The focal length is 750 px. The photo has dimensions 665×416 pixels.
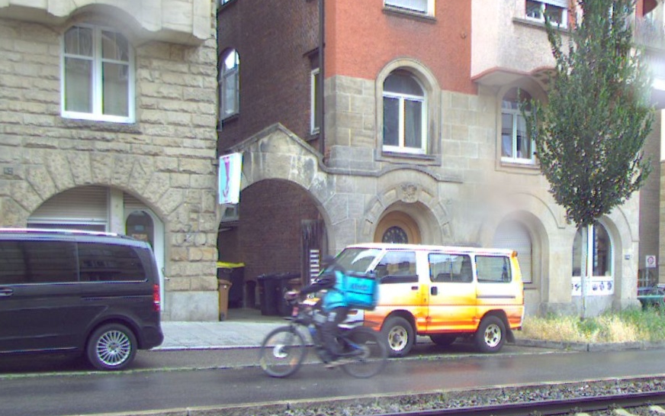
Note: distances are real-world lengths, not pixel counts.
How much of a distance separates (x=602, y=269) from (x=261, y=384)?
15830 mm

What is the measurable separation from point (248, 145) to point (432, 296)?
227 inches

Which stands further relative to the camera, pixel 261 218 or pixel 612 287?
pixel 612 287

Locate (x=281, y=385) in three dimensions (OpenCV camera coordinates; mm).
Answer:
(-632, 2130, 9266)

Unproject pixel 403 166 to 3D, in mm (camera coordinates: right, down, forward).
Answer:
(1795, -999, 19007)

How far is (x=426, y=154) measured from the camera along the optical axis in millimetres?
19403

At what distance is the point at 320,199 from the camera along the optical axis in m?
17.8

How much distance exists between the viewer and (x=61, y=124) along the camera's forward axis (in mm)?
15016

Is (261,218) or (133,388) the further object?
(261,218)

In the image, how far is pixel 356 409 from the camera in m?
7.88

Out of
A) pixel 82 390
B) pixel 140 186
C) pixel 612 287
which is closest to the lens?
pixel 82 390

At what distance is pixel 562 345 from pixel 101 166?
10.0 m

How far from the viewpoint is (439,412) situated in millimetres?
7781

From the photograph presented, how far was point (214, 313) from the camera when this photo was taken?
1700 cm

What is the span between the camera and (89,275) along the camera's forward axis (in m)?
10.5

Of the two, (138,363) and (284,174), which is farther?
(284,174)

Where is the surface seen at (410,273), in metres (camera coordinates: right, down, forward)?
(1.40, 1.13, 13.33)

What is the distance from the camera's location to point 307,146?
1769cm

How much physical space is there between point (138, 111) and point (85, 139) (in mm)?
1201

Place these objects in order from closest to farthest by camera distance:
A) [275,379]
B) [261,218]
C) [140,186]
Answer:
[275,379], [140,186], [261,218]

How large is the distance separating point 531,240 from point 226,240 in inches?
367

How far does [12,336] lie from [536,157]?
1209cm

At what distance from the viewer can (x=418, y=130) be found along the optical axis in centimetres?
1965
